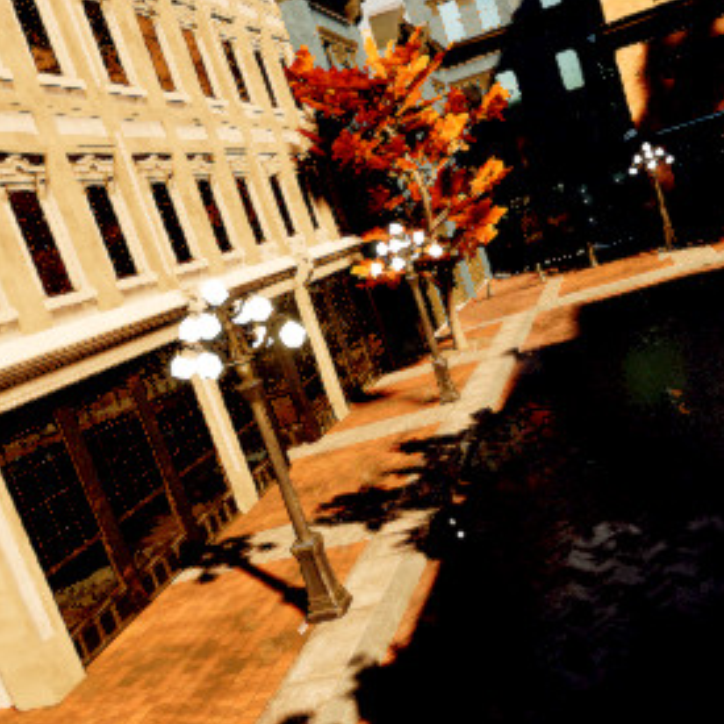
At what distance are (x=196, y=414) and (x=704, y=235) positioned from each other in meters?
21.7

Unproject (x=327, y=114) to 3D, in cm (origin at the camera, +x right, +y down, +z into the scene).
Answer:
(-78, -646, 2207)

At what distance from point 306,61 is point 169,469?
1265 centimetres

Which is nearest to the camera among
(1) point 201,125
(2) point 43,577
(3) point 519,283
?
(2) point 43,577

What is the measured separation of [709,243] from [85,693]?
77.1ft

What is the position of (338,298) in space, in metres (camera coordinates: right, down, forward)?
(-0.48, -1.59, 20.96)

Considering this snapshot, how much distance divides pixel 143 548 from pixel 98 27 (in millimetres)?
8349

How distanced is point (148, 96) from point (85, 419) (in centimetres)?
636

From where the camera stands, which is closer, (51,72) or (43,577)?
(43,577)

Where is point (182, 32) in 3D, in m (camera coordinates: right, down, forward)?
(-3.39, -6.45, 16.91)

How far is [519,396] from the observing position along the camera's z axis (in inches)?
629

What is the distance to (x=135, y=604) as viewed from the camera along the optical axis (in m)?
11.1

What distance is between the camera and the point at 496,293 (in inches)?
1307

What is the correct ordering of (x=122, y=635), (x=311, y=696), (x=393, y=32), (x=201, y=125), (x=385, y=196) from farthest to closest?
1. (x=393, y=32)
2. (x=385, y=196)
3. (x=201, y=125)
4. (x=122, y=635)
5. (x=311, y=696)

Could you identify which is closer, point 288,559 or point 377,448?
point 288,559

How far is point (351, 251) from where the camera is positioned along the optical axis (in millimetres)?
21851

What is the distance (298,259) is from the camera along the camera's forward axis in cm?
1820

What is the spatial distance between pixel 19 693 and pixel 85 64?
345 inches

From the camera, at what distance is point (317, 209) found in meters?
21.3

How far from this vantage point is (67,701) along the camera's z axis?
9406 mm

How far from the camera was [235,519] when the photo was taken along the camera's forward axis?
1385cm

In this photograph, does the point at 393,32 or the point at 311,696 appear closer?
the point at 311,696

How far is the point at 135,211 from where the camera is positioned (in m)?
13.4
